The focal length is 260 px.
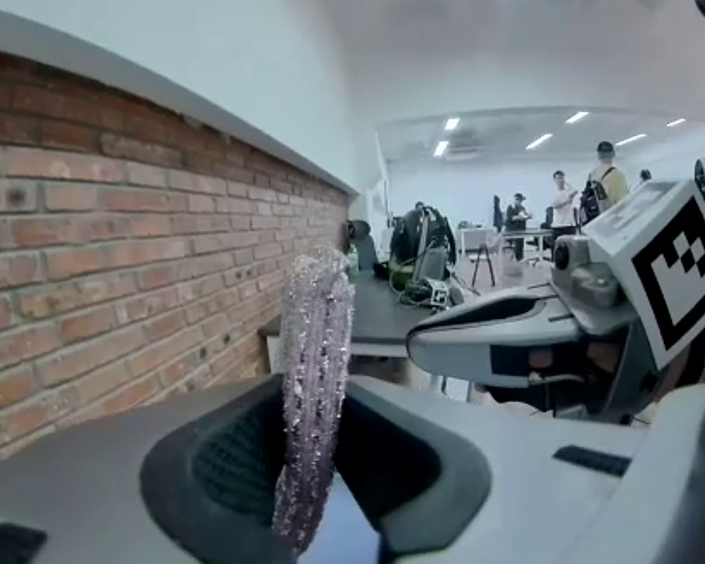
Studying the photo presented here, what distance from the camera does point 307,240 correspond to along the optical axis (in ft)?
4.889

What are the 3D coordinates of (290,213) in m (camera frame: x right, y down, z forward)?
(-0.311, -0.351, 1.257)

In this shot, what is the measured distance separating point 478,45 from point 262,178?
3.120 meters

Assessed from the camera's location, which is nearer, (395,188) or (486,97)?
(486,97)

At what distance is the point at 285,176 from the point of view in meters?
1.195

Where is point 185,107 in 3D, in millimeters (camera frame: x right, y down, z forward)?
(-405, -431, 471)

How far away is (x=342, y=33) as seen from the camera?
216.2 centimetres

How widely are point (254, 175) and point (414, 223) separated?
0.875 meters

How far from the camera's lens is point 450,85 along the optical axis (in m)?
2.398

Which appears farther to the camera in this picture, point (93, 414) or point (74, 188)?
point (93, 414)

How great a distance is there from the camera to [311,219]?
155.3 centimetres

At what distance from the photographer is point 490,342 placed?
5.61 inches

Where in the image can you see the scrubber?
(312, 390)

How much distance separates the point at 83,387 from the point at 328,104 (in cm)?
192.4

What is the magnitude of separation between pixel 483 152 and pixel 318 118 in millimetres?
4214

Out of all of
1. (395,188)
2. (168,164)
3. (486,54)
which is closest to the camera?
(168,164)

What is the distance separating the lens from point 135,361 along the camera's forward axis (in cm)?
44.0

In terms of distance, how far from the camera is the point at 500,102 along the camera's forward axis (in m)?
2.420
